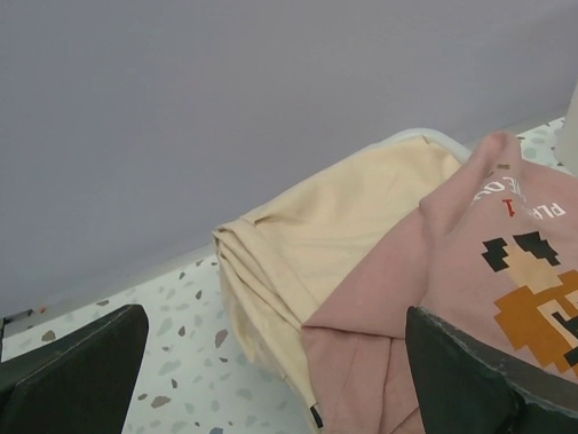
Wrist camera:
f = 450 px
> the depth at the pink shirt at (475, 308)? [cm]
Its depth is about 24.2 centimetres.
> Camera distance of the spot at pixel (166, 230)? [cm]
It's about 55.7 centimetres away.
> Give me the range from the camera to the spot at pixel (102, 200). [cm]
That's 49.9 centimetres.
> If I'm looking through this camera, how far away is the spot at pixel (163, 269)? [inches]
22.2 inches or so.
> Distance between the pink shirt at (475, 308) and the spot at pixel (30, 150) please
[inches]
roughly 16.4 inches
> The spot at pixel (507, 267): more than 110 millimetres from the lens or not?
Yes.
